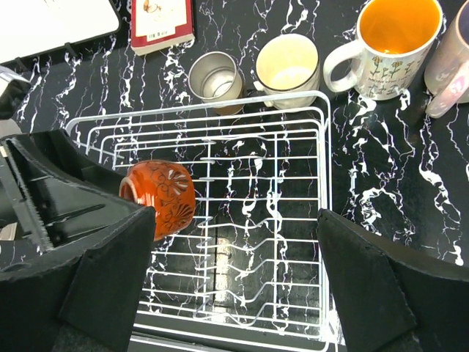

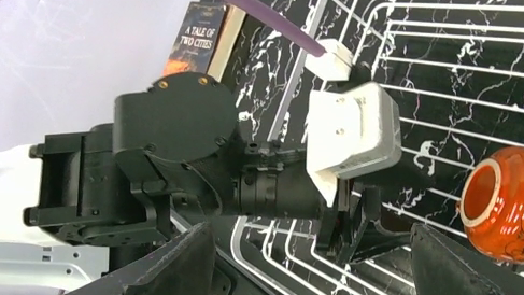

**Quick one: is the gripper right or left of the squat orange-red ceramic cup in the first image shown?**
Right

